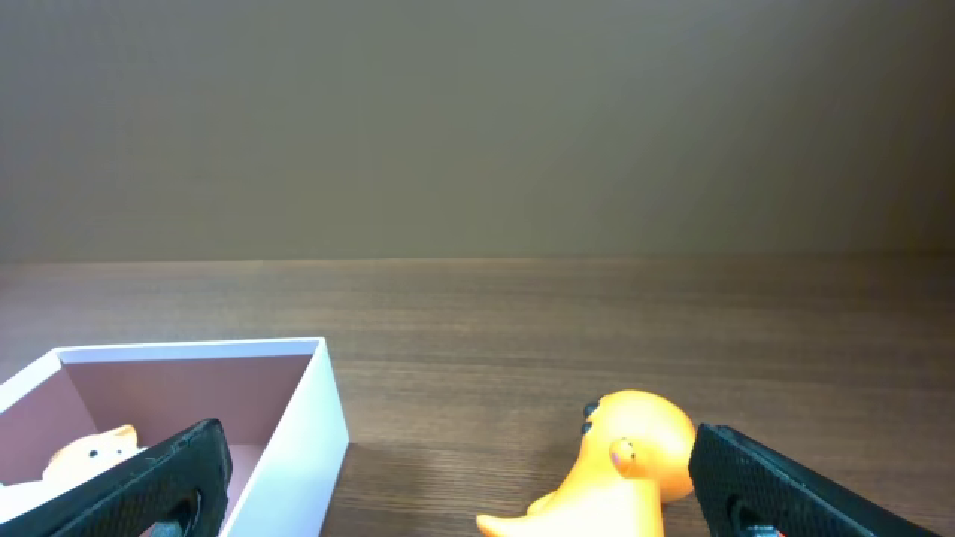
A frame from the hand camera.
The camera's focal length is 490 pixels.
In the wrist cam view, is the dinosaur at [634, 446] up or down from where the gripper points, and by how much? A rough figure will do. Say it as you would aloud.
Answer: down twelve centimetres
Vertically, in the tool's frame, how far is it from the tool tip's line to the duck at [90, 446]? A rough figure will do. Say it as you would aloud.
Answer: down sixteen centimetres
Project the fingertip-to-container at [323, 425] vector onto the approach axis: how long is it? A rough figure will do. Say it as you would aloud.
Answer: sixteen centimetres
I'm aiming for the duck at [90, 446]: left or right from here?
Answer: left
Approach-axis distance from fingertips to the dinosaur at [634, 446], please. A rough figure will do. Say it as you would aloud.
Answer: twelve centimetres
